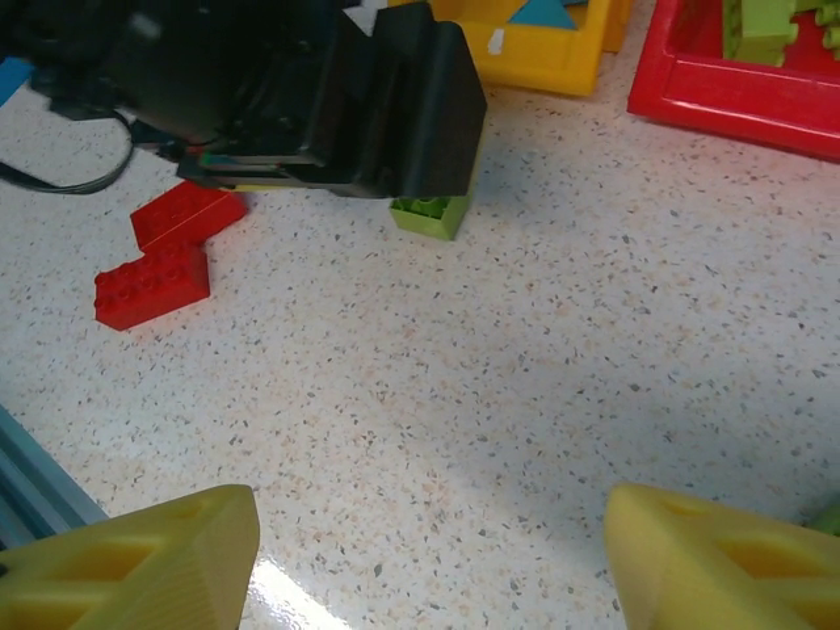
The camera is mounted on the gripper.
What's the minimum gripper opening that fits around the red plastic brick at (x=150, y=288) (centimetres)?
Roughly 3.4 cm.
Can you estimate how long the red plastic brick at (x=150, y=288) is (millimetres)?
Best guess, 67 mm.
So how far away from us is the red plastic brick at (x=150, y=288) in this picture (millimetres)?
Looks like 289 mm.
